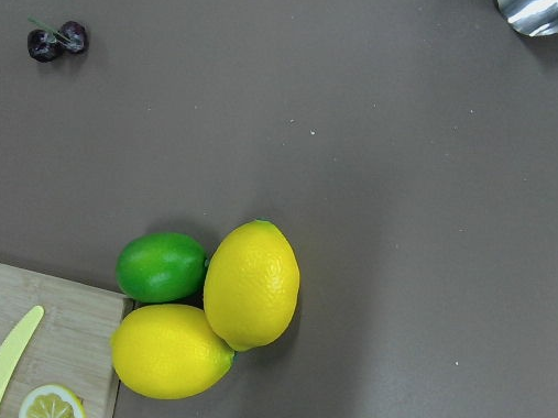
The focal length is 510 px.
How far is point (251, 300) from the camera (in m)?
0.341
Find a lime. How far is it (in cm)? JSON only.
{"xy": [161, 267], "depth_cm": 36.8}
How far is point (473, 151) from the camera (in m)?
0.371
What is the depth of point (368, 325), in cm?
38.0
